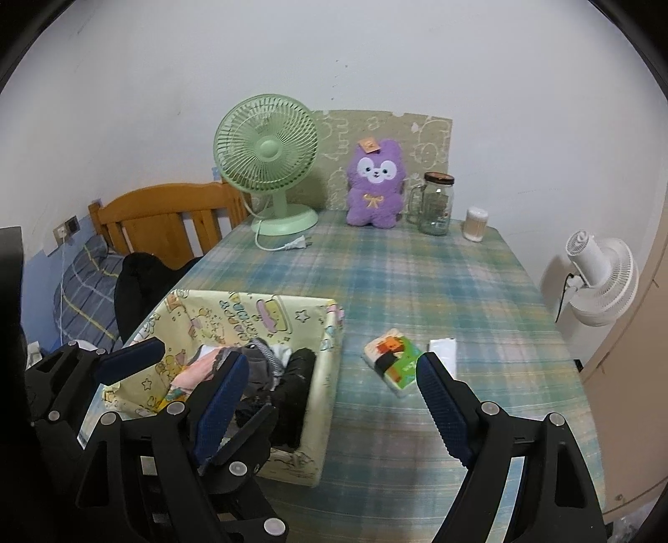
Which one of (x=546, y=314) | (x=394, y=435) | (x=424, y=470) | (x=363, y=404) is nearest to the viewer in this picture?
(x=424, y=470)

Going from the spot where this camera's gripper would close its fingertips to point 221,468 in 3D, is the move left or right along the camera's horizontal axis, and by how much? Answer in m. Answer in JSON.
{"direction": "left", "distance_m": 0.038}

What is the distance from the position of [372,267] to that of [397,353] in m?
0.216

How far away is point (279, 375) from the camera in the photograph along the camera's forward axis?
0.219 meters

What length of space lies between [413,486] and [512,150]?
0.742m

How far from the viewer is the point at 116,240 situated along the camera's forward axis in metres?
0.891

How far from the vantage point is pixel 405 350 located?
277 mm

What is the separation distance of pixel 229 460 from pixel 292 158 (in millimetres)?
502

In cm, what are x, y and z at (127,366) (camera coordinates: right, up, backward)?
(-12.5, -4.9, -11.5)

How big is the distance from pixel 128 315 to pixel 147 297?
0.090 m

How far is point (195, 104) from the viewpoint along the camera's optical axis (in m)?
0.542

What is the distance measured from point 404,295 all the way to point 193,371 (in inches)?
12.39

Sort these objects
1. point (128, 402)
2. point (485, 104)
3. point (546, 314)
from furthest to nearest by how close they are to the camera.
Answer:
1. point (485, 104)
2. point (546, 314)
3. point (128, 402)

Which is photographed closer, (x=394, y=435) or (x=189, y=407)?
(x=189, y=407)

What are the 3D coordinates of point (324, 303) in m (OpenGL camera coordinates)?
(-0.007, -0.015, -0.241)

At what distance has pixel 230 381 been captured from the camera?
93mm

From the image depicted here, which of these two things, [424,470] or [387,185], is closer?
[424,470]

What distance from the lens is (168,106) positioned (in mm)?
542

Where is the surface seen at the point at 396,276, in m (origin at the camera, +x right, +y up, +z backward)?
(0.112, 0.019, -0.436)

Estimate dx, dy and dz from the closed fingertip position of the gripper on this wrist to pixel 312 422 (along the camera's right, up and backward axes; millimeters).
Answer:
(-13, -49, -18)

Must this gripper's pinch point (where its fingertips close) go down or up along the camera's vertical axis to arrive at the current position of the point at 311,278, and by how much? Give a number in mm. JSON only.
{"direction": "up", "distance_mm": 52}

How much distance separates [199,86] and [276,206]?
47.6 centimetres

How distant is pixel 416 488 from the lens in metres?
0.173

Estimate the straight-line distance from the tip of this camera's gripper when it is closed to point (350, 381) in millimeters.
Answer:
164

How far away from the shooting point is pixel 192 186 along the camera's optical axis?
683 millimetres

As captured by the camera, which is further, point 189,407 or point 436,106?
point 436,106

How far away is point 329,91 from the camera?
50.1 centimetres
